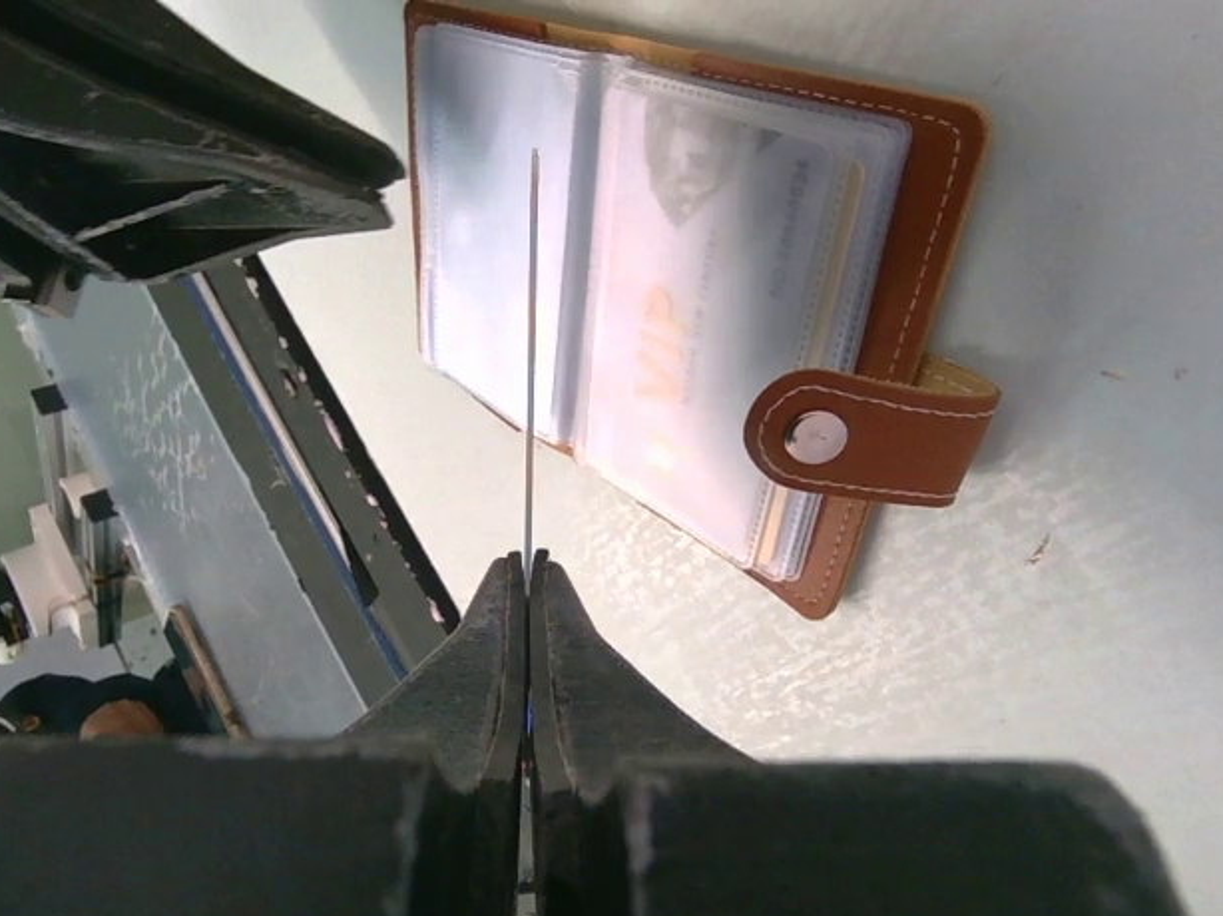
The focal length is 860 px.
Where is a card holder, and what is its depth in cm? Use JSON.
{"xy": [801, 377], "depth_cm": 13.2}
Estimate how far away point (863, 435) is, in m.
0.135
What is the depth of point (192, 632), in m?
0.691
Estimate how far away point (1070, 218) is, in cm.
12.6
